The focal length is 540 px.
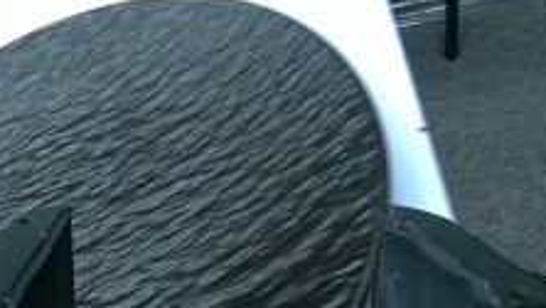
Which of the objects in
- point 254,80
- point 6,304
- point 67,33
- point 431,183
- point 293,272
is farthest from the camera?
point 67,33

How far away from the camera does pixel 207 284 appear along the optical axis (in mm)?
146

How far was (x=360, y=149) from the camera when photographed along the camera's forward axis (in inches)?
6.32

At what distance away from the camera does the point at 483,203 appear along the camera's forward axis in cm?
91.4

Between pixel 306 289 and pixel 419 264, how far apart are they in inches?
2.06

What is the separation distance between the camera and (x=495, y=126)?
101.5 centimetres

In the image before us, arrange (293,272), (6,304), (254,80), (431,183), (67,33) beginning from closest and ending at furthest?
(6,304) → (293,272) → (431,183) → (254,80) → (67,33)

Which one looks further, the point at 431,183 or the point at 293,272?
the point at 431,183

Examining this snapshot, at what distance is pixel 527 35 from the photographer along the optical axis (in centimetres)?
115.7

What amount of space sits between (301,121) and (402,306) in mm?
92

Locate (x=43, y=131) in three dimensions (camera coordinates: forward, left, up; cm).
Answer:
(20.6, 9.3, 1.0)

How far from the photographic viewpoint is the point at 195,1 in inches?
8.81

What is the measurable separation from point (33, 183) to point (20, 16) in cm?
15.5

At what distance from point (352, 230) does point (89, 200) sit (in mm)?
91

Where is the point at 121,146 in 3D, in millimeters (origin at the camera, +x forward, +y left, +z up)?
(192, 56, 3)

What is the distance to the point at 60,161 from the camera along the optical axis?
19.4cm

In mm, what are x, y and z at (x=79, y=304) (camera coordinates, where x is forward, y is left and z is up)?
(151, 58, -45)

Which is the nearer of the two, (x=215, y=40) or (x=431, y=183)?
(x=431, y=183)

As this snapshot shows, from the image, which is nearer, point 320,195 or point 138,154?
point 320,195

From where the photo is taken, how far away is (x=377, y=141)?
0.524ft

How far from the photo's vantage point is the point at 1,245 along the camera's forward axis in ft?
0.25

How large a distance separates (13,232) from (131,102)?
0.423ft

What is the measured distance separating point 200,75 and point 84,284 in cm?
8.9
